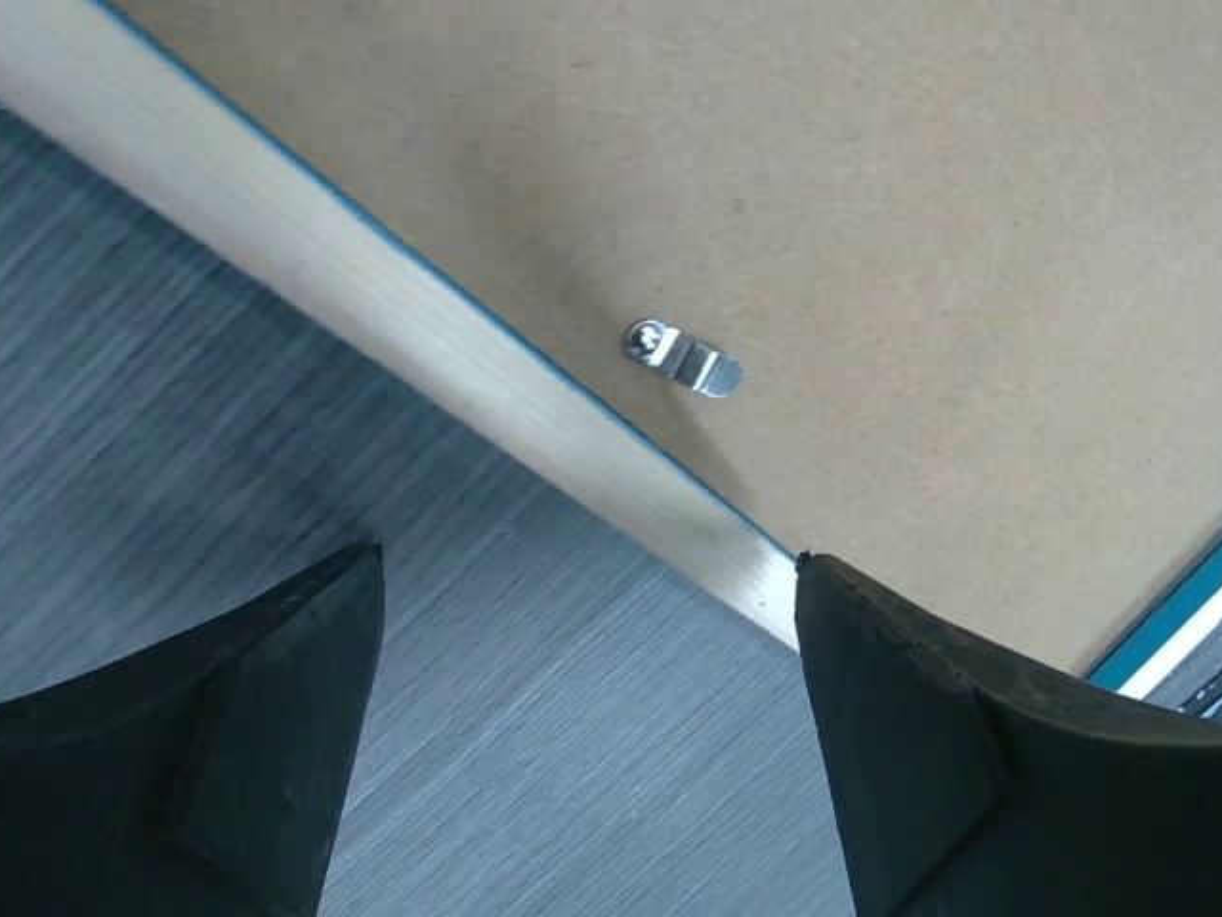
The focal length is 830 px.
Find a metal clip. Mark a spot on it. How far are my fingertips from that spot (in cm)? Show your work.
Where the fingertips would meet: pixel (587, 563), depth ≈ 14.9 cm
Metal clip: pixel (659, 344), depth ≈ 14.4 cm
Ahead = object depth − fingertip depth = 14.4 − 14.9 = -0.5 cm
Right of the fingertips ≈ 1.3 cm
Down from the fingertips ≈ -3.8 cm
Straight-line distance = √(ahead² + right² + down²) = √((-0.5)² + 1.3² + (-3.8)²) = 4.0 cm
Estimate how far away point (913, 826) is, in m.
0.094
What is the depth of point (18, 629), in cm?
13.3
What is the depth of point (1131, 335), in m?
0.187
